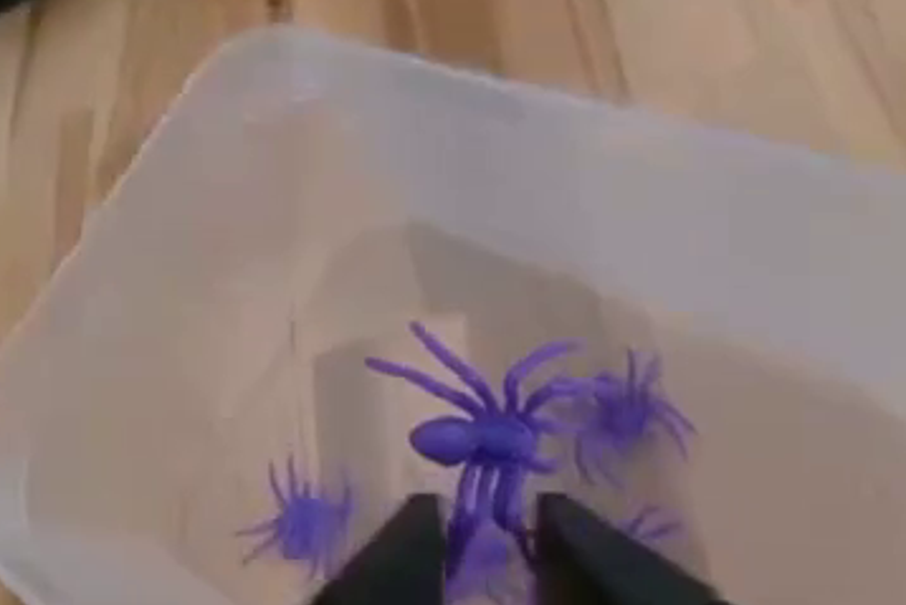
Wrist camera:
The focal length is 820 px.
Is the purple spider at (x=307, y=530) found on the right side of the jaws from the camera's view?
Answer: no
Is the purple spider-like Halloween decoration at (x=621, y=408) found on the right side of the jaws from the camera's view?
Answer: yes
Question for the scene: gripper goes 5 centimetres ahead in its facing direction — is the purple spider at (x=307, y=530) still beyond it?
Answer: yes
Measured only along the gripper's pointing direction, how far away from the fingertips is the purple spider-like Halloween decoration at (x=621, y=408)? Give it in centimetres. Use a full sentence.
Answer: Looking down the gripper's axis, the fingertips are behind the purple spider-like Halloween decoration at (x=621, y=408) by 7.6 centimetres.
